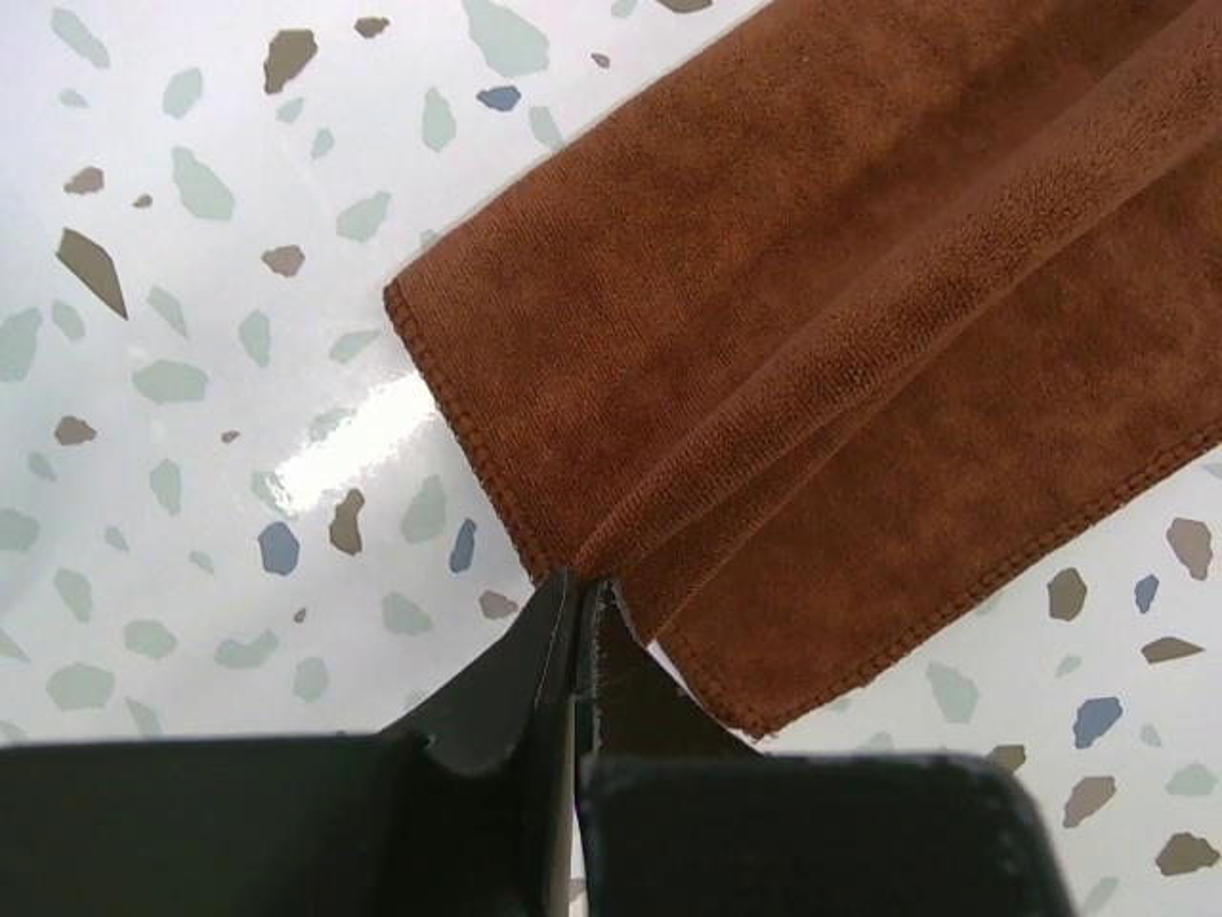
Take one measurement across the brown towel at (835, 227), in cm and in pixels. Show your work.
Actual size ≈ 16.8 cm
Edges: (712, 46), (1052, 547)
Apparent size = √((1052 − 712)² + (547 − 46)²) = 605 px
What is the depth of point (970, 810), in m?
0.032
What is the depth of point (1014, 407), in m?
0.206
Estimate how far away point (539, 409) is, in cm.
20.4
